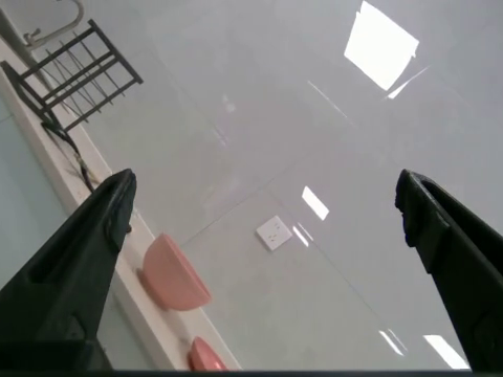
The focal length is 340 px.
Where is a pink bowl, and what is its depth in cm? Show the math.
Location: (170, 281)
Opposite edges: (149, 249), (191, 309)
Size in the image = √((191 − 149)² + (309 − 249)²) = 73 px
Real size ≈ 12.2 cm
Distance from the camera = focal length × real size / size in the image = 340 × 12.2 / 73 = 56.8 cm
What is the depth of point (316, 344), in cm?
97.4
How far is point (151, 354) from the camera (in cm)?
42.8
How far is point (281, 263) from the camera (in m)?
1.060
